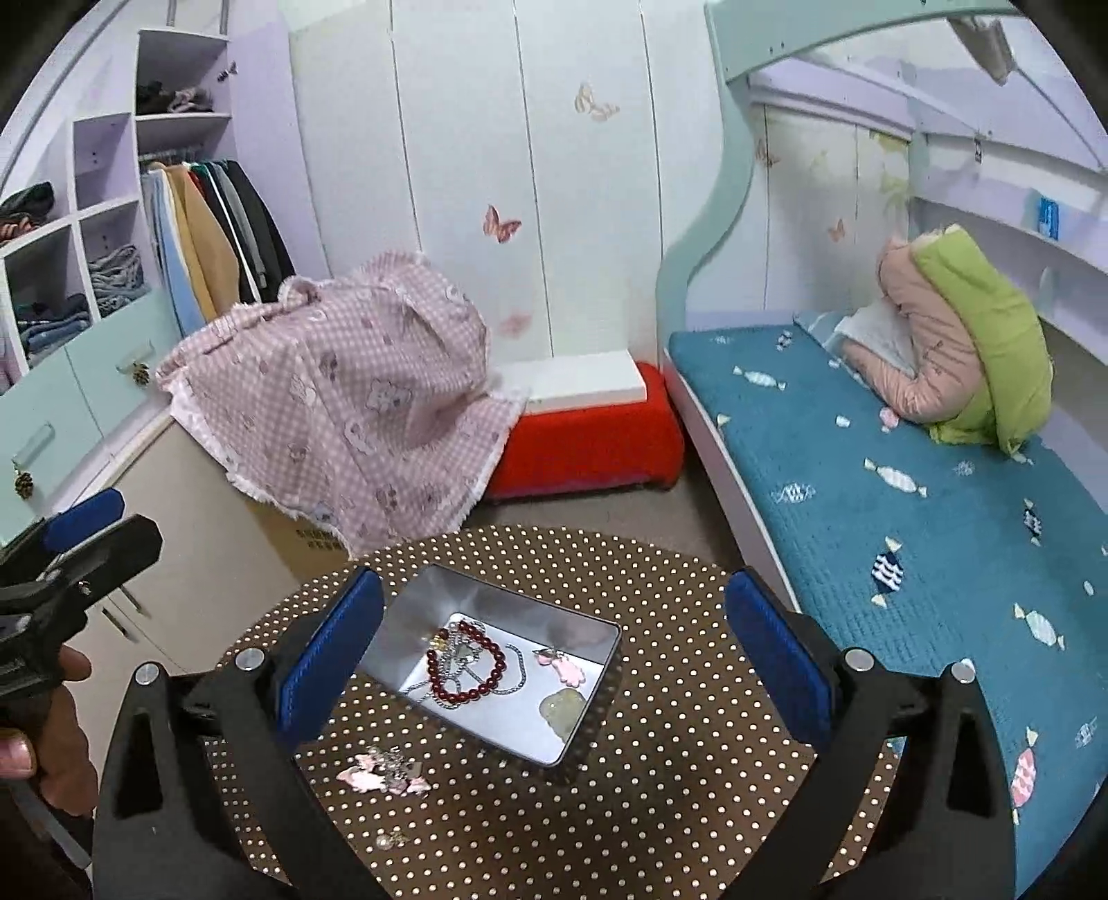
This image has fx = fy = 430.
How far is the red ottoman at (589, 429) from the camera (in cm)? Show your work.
Actual size ≈ 50.7 cm
Edges: (511, 436), (678, 423)
Size in pixels = sqrt((678 - 511)^2 + (436 - 423)^2) = 168 px
Distance = focal length * actual size / size in pixels = 430 * 50.7 / 168 = 129.8 cm
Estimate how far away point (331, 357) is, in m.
0.74
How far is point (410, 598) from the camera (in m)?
0.27
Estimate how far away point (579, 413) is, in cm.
124.8
